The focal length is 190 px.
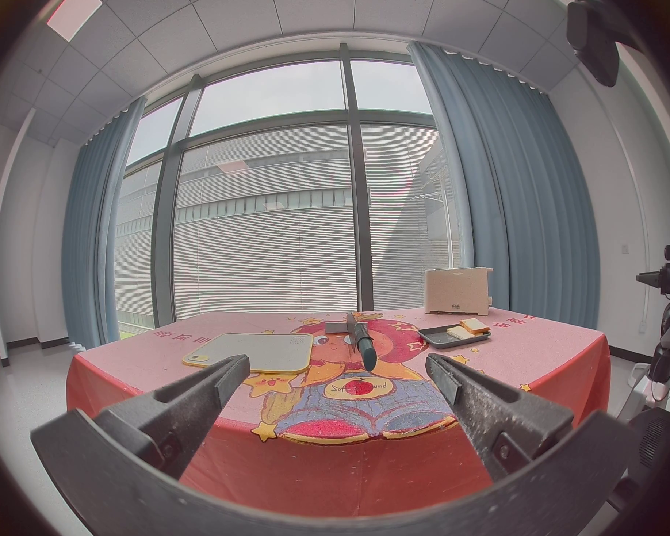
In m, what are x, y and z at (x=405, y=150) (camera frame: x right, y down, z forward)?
(0.466, -0.776, 1.093)

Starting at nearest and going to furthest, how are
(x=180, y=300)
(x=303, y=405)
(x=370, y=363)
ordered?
(x=303, y=405) → (x=370, y=363) → (x=180, y=300)

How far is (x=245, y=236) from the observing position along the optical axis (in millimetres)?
1137

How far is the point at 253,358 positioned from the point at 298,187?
104.9 centimetres

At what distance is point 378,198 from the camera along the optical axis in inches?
43.17

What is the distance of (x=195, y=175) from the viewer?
1176mm

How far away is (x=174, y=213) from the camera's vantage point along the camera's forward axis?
3.884 ft

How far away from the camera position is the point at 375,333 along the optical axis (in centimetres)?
48.0

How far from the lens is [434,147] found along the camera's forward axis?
108.3cm

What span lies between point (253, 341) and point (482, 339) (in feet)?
1.737

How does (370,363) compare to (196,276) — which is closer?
(370,363)

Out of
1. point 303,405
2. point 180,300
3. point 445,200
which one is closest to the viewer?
point 303,405

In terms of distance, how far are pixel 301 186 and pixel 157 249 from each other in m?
1.144

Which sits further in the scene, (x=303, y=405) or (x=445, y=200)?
(x=445, y=200)

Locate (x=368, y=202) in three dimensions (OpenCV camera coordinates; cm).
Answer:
(18.6, -36.3, 102.3)

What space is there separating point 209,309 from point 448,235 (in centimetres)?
164.9

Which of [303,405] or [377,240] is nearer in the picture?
[303,405]

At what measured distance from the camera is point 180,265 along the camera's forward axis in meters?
1.178

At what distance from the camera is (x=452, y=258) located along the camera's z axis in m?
1.075

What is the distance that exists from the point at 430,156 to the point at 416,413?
140.1 centimetres

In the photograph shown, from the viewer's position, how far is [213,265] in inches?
45.36

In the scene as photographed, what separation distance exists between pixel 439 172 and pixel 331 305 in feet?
3.637

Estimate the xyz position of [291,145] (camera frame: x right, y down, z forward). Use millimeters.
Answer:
(-288, -825, 1131)
